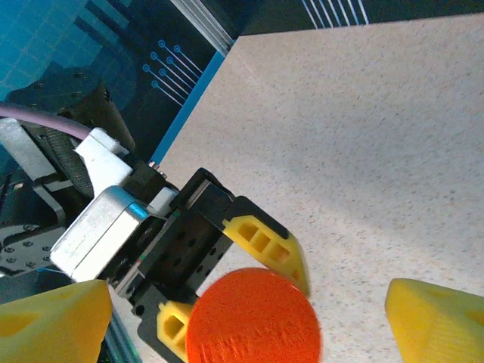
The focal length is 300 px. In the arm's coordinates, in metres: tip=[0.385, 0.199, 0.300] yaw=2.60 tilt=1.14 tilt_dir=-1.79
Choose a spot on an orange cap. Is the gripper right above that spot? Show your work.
Orange cap: at (252, 318)
Where the gripper would land: (279, 304)
Error right in the image ≈ -0.009 m
Error up in the image ≈ -0.004 m
Image right, in the arm's axes = (cos(yaw), sin(yaw)) = (cos(2.60), sin(2.60)) = (-0.857, 0.516)
Image up, in the arm's axes = (-sin(yaw), cos(yaw)) = (-0.516, -0.857)
Move = error right × image right + error up × image up = -0.009 × (-0.857, 0.516) + (-0.004) × (-0.516, -0.857) = (0.010, -0.001) m
New position = tip + move = (0.385, 0.199) + (0.010, -0.001) = (0.395, 0.198) m
Length of the move = √(0.010² + (-0.001)²) = 0.010 m
Lined up (within 0.02 m)? 0.010 < 0.02, so yes
